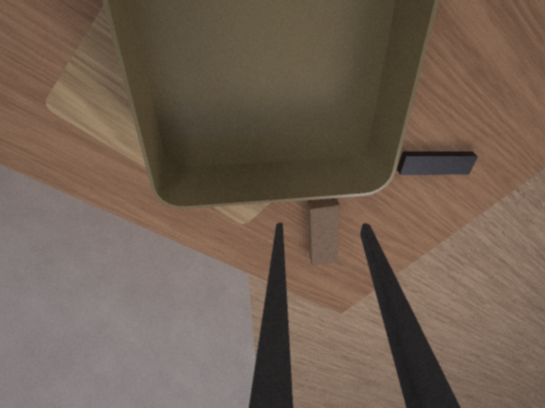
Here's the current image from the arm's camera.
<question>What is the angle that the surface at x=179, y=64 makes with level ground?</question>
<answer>0 deg</answer>
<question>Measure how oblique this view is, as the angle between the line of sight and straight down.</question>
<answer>40 deg</answer>
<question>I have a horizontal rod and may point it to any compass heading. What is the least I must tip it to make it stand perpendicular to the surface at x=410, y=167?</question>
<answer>90 deg</answer>
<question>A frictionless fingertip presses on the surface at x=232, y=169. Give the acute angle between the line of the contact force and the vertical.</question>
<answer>90 deg</answer>
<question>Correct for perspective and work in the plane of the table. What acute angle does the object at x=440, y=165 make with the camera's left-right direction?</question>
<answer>4 deg</answer>
